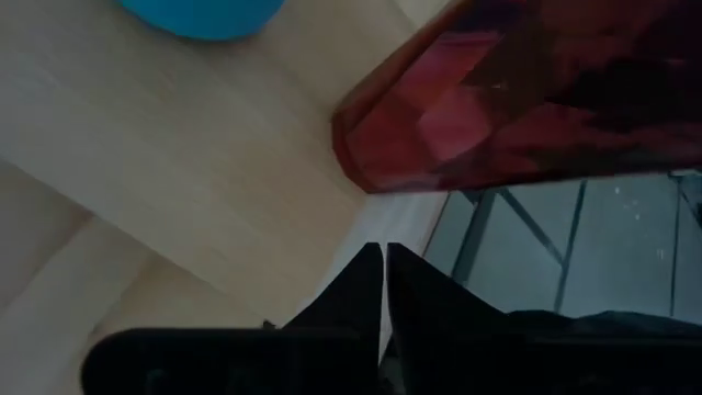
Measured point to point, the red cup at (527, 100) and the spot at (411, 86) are four centimetres apart.
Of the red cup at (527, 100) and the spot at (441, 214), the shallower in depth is the red cup at (527, 100).
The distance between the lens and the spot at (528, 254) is two hundred one centimetres.
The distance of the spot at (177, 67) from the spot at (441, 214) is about seventeen centimetres.
